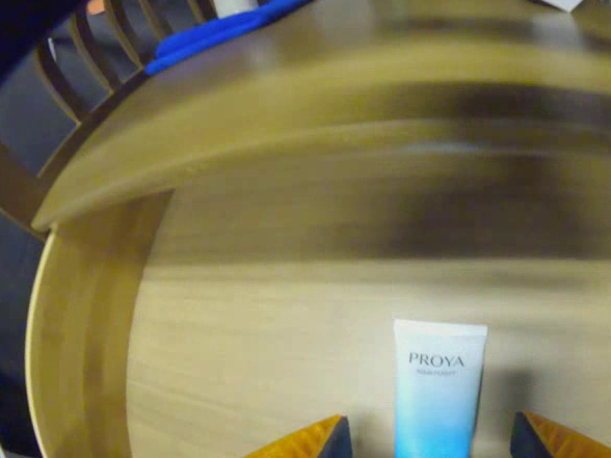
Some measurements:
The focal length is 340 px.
Question: Of the two, the spot at pixel x=598, y=232 and the spot at pixel x=345, y=209, which one is farther back? Tell me briefly.
Answer: The spot at pixel x=345, y=209 is farther.

Question: what's the real distance the spot at pixel x=598, y=232 to the spot at pixel x=263, y=433
Tell me briefly.
Answer: Best guess: 0.241 meters.

Question: Which is at a greater distance from the camera, the spot at pixel x=206, y=310 or the spot at pixel x=442, y=294? Tell me briefly.
Answer: The spot at pixel x=206, y=310.

